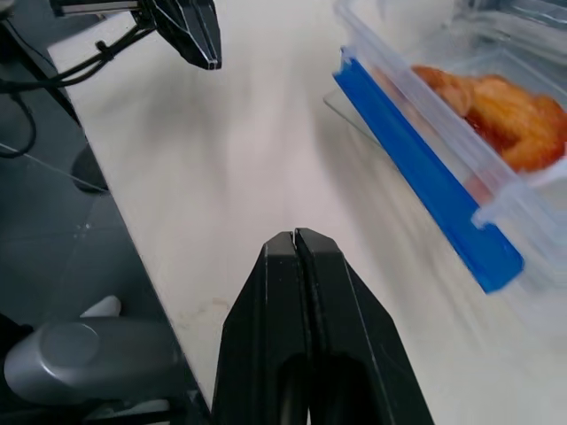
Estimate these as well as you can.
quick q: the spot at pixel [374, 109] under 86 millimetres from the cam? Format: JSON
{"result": false}
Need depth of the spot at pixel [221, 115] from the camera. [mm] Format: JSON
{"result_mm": 321}
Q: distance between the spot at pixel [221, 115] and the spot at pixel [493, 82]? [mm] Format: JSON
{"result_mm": 215}
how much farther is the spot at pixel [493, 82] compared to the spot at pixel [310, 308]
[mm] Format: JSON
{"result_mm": 129}
